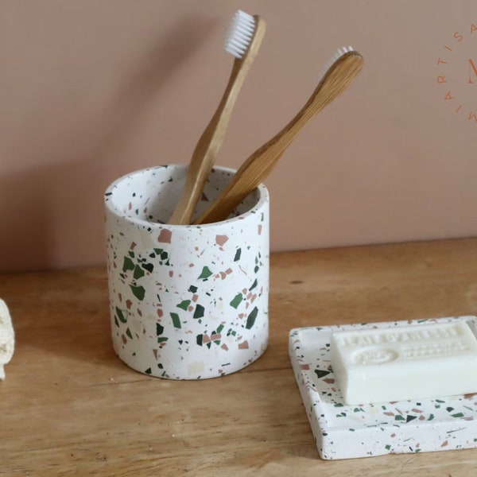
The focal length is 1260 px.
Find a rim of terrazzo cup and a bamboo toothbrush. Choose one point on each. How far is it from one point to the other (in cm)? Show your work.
Rim of terrazzo cup: pixel (155, 224), depth ≈ 62.7 cm
Bamboo toothbrush: pixel (218, 125), depth ≈ 67.7 cm
Gap across the image ≈ 6.2 cm
Depth gap = 67.7 − 62.7 = 5.0 cm
Total distance = √(gap across the image² + depth gap²) = √(6.2² + 5.0²) = 8.0 cm
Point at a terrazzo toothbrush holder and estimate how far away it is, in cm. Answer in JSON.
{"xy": [186, 278], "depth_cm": 63.3}
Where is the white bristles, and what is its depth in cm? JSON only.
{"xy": [239, 33], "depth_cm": 68.3}
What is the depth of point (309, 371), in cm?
64.5
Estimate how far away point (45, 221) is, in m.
0.757
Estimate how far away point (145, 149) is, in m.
0.742
